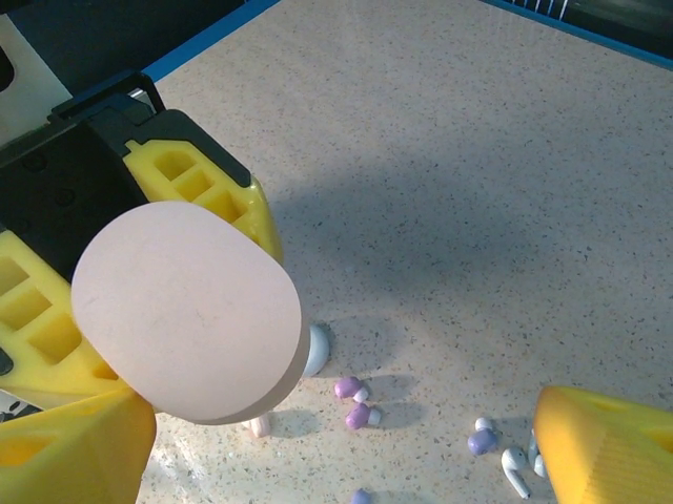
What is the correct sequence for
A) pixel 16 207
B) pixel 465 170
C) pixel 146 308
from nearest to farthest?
pixel 146 308 < pixel 16 207 < pixel 465 170

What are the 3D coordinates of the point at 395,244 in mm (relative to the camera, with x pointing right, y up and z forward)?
(57, 12, 408)

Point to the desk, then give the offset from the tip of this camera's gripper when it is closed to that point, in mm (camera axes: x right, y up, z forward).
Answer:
(473, 158), offset (145, 141, 351)

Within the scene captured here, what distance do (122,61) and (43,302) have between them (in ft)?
2.219

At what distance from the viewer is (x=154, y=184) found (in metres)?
0.123

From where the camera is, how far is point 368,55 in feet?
1.850

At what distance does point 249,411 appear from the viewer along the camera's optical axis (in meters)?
0.086

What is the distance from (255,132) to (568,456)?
509 mm

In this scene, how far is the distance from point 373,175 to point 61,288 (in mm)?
380

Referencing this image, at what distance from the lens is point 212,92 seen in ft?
1.911

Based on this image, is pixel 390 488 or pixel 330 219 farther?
pixel 330 219

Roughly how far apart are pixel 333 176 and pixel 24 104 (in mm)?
350

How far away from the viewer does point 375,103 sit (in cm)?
51.3

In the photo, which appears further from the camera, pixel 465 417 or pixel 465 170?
pixel 465 170

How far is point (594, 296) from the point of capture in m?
0.349

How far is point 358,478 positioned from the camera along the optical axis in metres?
0.312

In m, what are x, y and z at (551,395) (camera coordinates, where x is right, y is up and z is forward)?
(0.046, -0.030, 0.088)

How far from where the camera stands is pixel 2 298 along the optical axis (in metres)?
0.101

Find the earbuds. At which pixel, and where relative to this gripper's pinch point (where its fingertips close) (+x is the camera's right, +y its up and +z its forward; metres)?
[346, 386], offset (0.006, -0.072, 0.242)
